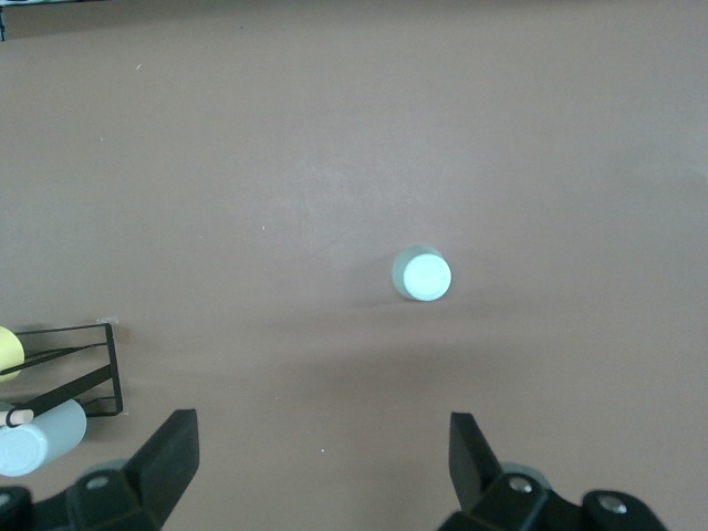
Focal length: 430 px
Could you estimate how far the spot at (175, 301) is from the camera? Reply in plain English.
In camera coordinates, the spot at (175, 301) has a depth of 59.9 cm.
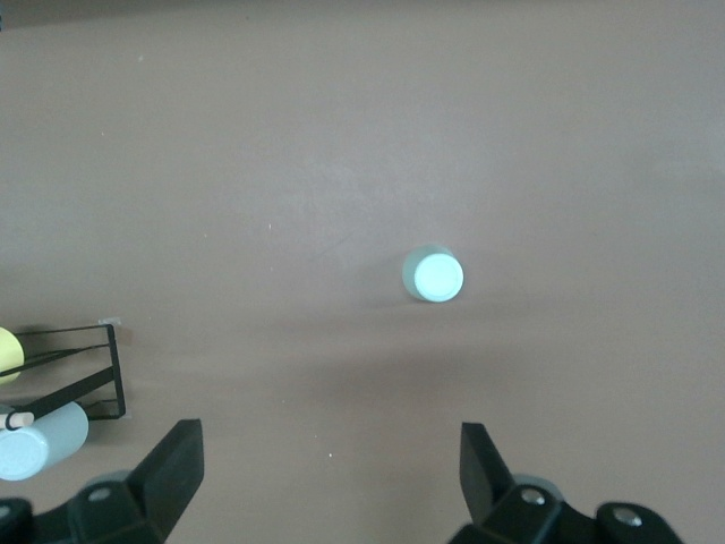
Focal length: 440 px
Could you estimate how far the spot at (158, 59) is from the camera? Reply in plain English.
In camera coordinates, the spot at (158, 59) has a depth of 57.0 cm.
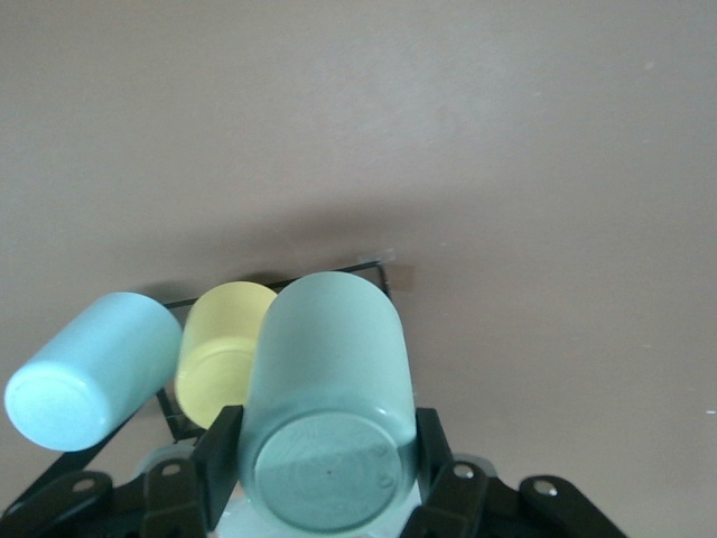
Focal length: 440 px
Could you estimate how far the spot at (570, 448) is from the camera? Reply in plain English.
In camera coordinates, the spot at (570, 448) has a depth of 42.2 cm.
